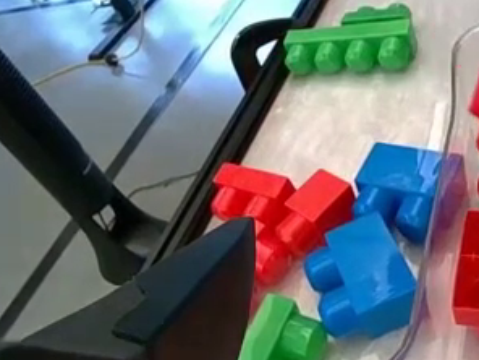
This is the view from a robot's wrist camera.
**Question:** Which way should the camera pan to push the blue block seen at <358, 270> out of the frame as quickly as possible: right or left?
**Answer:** Left.

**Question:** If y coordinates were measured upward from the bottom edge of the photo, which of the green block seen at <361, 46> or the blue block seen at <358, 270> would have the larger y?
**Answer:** The green block.

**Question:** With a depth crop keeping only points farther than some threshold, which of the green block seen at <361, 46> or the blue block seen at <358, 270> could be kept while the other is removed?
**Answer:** The green block.

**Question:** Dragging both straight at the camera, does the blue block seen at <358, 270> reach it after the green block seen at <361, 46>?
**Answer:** No.

